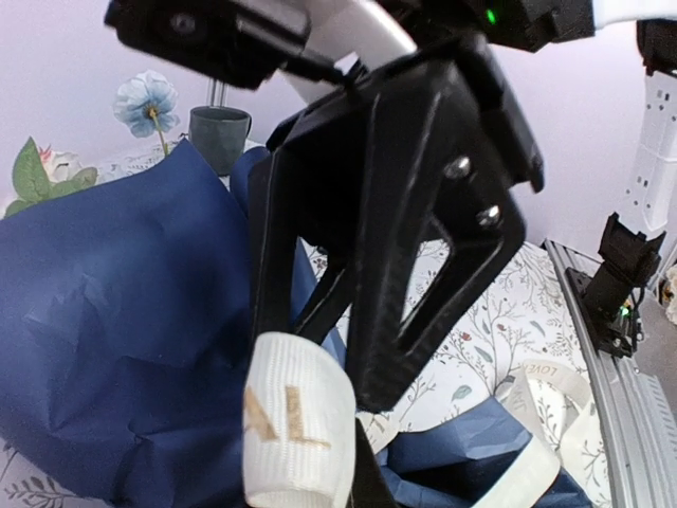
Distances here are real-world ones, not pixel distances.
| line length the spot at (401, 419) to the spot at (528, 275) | 340mm |
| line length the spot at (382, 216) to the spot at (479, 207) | 35mm |
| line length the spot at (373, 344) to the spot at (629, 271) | 459mm |
